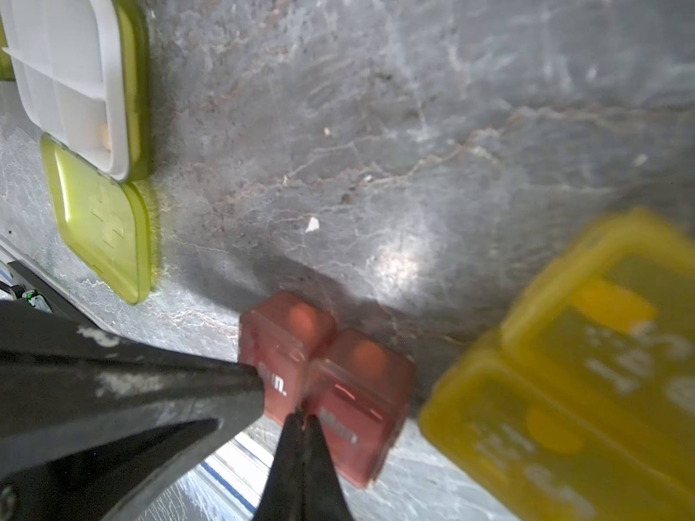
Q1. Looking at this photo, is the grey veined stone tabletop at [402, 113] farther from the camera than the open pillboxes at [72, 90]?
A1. no

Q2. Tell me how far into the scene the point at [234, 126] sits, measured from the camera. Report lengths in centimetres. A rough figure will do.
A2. 10 centimetres

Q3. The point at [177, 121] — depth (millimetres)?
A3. 111 millimetres

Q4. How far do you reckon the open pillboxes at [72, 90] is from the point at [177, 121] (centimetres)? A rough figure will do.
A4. 5 centimetres

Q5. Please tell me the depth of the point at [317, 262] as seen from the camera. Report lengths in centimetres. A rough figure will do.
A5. 10 centimetres

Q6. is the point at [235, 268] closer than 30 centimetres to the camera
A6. yes

